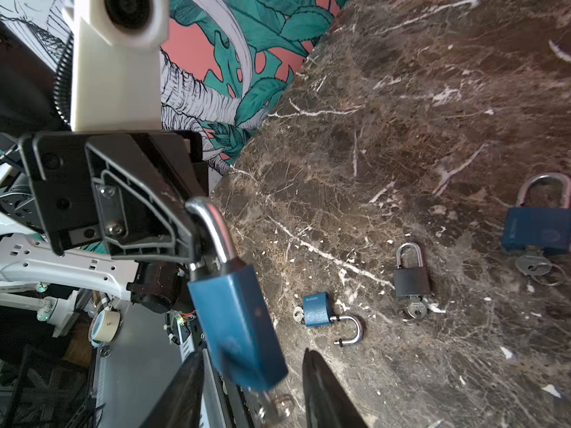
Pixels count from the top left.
Comparing closeness to the camera, which of these claims is accurate: the padlock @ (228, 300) is nearer or the shiny shackle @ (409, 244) is nearer? Answer: the padlock is nearer
When rendering a z-buffer whose values increase with distance from the camera, which has the smaller value, the shiny shackle or the padlock? Answer: the padlock
If the camera pans steadily, which direction, left or right, keeps the shiny shackle in view the longest? Answer: right
Which way do you tap the shiny shackle, right or left in this view, to close the gap between it and the padlock? Answer: left
